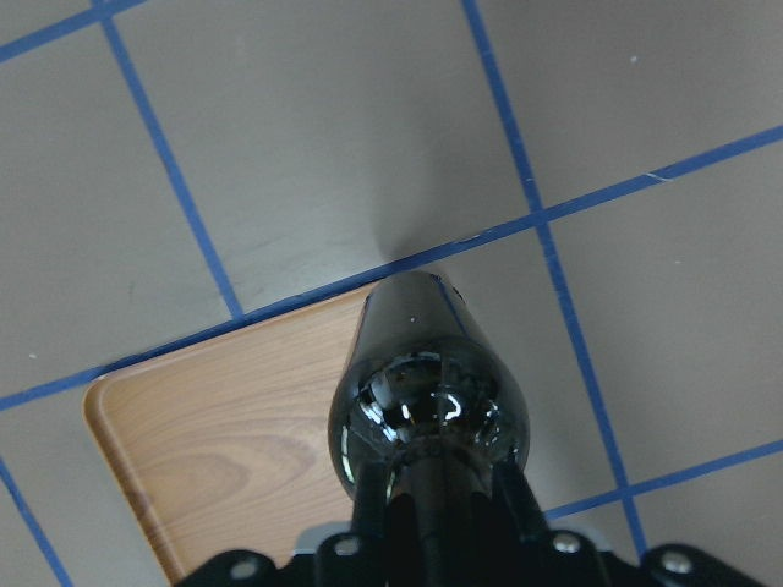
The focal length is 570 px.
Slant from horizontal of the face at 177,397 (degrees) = 1
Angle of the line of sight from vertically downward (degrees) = 13
